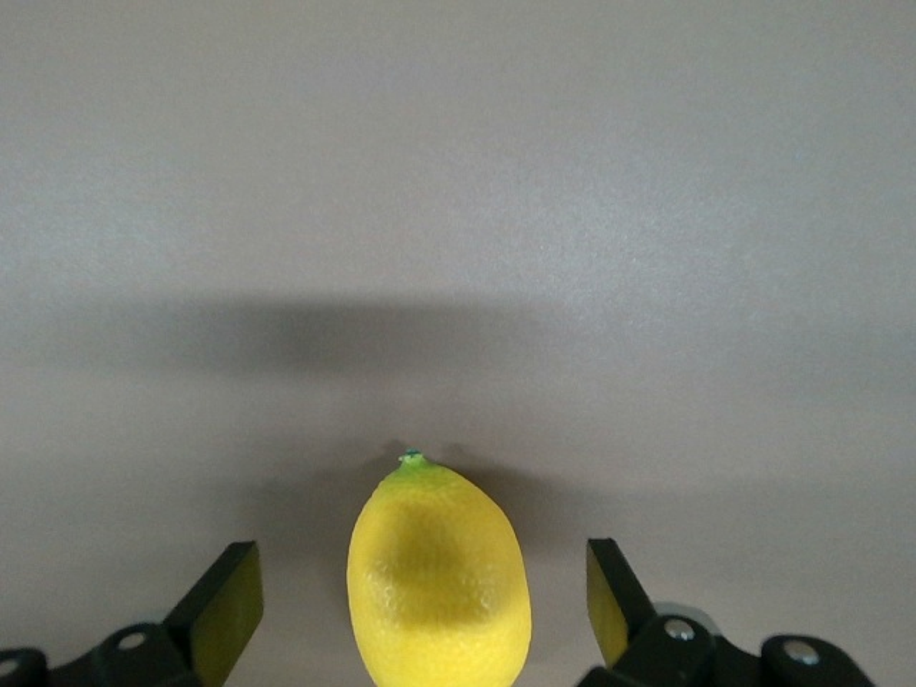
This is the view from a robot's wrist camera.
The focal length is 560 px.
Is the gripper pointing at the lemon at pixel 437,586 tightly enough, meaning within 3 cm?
Yes

